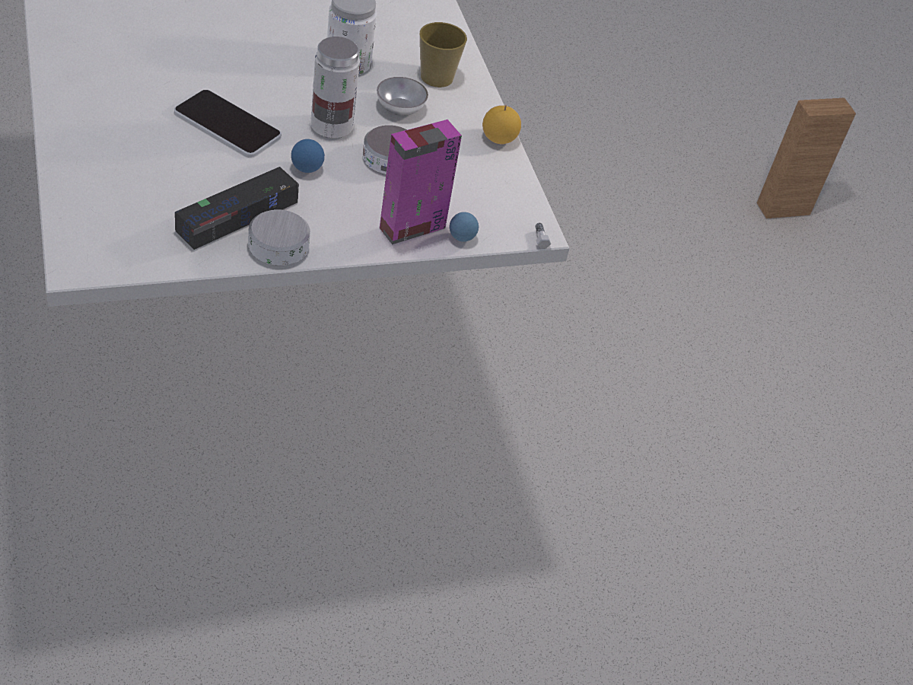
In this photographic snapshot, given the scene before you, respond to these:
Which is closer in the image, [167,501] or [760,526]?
[167,501]

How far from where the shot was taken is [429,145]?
1.726 m

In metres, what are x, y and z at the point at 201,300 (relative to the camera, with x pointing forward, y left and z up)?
(2.719, 0.543, 0.090)

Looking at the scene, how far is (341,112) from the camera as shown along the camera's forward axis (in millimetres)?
1936

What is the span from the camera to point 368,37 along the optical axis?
2.047m

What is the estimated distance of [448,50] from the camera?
204.0 cm

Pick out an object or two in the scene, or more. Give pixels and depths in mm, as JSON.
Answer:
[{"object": "bolt", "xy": [542, 237], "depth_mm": 1860}, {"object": "ball", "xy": [307, 155], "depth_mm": 1876}]

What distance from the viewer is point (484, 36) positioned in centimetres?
354.2

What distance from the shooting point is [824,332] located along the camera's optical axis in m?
2.920

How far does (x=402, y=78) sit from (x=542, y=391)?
0.856 meters

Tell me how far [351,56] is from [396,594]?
0.969 metres

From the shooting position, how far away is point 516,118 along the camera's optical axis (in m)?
1.995

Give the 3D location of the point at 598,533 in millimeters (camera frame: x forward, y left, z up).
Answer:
(2449, -272, -367)

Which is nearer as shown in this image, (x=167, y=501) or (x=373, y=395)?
(x=167, y=501)

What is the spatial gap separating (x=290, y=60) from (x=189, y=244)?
471mm

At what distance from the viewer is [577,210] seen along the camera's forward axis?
3.092 m

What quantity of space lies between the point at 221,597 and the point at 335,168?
810 mm

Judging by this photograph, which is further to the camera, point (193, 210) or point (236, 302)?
point (236, 302)
